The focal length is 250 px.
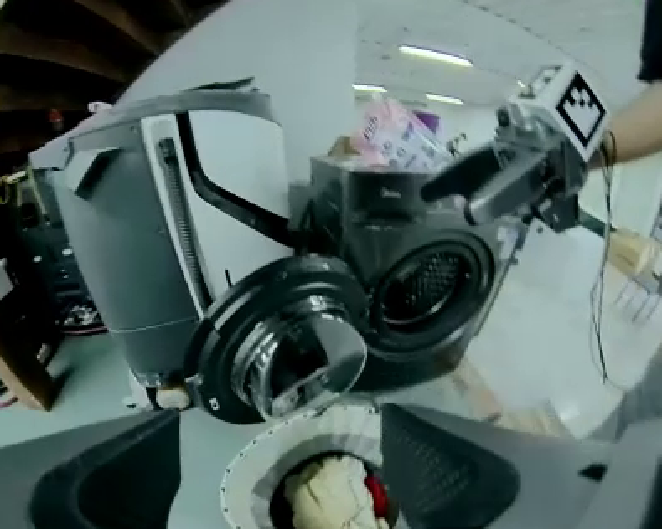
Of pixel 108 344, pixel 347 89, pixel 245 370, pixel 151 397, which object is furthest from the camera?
pixel 347 89

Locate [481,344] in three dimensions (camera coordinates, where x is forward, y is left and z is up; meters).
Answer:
(1.268, -0.824, -0.408)

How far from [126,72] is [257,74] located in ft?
2.89

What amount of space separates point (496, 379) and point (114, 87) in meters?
2.78

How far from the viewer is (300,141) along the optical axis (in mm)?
1812

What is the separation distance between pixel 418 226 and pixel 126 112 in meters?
0.75

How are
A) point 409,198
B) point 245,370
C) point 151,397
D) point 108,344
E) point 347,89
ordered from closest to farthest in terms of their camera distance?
point 245,370
point 409,198
point 151,397
point 108,344
point 347,89

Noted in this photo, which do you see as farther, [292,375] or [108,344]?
[108,344]

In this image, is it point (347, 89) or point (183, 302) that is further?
point (347, 89)

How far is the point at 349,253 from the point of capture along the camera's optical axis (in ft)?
2.14

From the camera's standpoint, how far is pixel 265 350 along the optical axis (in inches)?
16.80

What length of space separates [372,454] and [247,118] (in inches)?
37.43

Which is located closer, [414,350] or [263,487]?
[263,487]

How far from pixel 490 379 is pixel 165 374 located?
139.0 centimetres

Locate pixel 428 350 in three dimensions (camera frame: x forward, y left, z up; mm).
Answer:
(916, -374, -317)

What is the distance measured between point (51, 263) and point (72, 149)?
3.388ft

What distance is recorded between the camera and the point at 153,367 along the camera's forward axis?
0.67 metres

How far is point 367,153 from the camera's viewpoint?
66.8 cm

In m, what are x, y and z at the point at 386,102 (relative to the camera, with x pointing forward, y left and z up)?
(0.615, -0.156, 0.420)

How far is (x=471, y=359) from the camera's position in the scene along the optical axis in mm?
1167

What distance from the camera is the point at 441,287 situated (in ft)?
2.85

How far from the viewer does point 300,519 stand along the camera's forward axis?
47.4 centimetres

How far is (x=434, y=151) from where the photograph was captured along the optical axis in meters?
0.64
